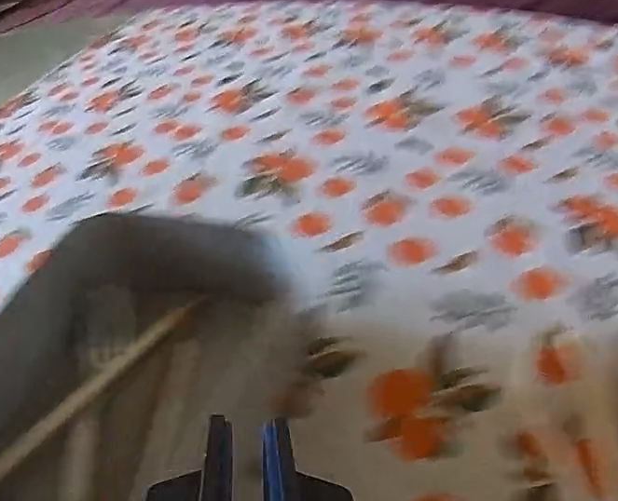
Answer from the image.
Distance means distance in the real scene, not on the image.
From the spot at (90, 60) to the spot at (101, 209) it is 13.5 inches.
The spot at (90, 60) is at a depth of 24.7 inches.
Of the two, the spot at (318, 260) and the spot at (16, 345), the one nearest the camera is the spot at (16, 345).
